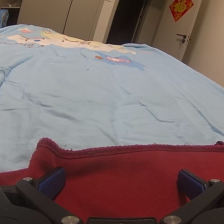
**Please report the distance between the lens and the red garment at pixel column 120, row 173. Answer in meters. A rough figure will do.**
0.14

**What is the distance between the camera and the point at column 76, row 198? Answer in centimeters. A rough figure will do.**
11

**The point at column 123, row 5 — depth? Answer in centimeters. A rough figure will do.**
377

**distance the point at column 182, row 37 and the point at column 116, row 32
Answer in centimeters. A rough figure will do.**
234

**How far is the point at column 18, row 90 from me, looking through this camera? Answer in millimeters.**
259

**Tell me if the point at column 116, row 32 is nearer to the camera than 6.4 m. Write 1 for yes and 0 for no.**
1

